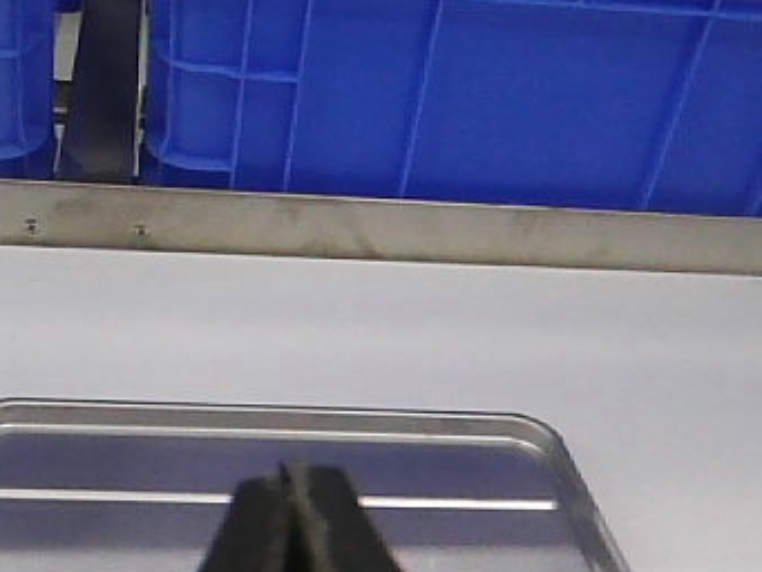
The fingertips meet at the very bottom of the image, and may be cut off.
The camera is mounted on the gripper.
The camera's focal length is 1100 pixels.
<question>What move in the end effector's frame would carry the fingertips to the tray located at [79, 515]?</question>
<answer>7.3 centimeters left / 15.1 centimeters down / 23.4 centimeters forward</answer>
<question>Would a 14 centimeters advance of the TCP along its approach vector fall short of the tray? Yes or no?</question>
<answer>yes</answer>
